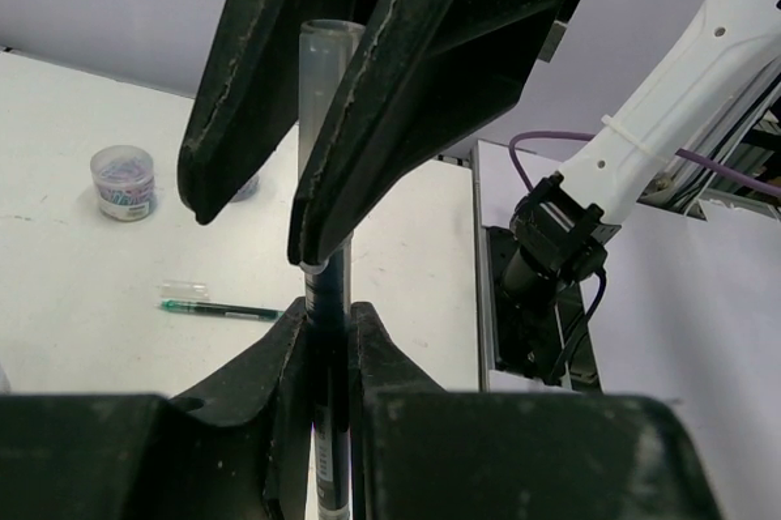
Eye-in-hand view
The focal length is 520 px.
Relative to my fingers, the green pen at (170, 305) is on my left.
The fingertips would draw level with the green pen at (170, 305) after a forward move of 7 inches.
